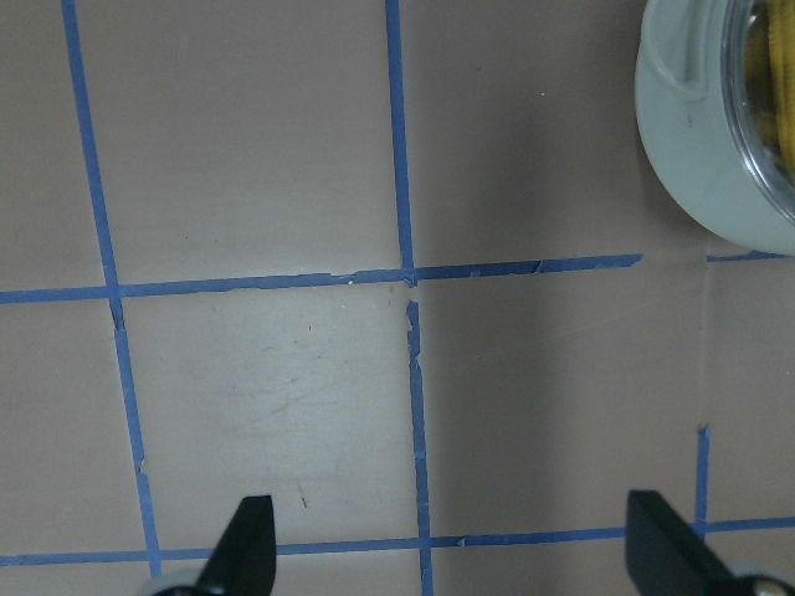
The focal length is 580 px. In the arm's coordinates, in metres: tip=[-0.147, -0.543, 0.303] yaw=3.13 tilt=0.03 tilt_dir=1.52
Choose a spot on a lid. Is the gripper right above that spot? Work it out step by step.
Lid: at (760, 25)
Spot straight below the gripper: (419, 316)
Error right in the picture ≈ 0.218 m
Error up in the picture ≈ 0.197 m
Picture right, in the arm's axes = (cos(yaw), sin(yaw)) = (cos(3.13), sin(3.13)) = (-1.000, 0.012)
Picture up, in the arm's axes = (-sin(yaw), cos(yaw)) = (-0.012, -1.000)
Move = error right × picture right + error up × picture up = 0.218 × (-1.000, 0.012) + 0.197 × (-0.012, -1.000) = (-0.220, -0.194) m
Goal = tip + move = (-0.147, -0.543) + (-0.220, -0.194) = (-0.367, -0.737) m
Distance to move = √((-0.220)² + (-0.194)²) = 0.293 m
Lined up (within 0.02 m)? 0.293 ≥ 0.02, so no
